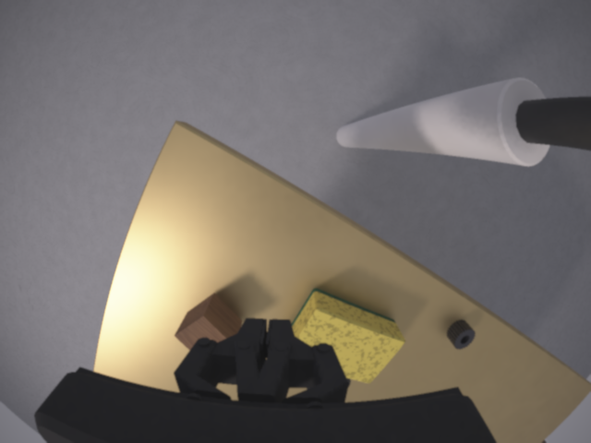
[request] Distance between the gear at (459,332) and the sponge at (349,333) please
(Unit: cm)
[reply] Close to 14 centimetres.
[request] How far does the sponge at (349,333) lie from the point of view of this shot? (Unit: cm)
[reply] I'd estimate 23 centimetres.
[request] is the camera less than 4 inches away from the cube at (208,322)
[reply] no
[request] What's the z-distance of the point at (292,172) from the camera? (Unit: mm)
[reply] Close to 1134 millimetres.
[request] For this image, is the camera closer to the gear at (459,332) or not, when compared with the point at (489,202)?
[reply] yes
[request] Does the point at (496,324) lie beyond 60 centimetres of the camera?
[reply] no
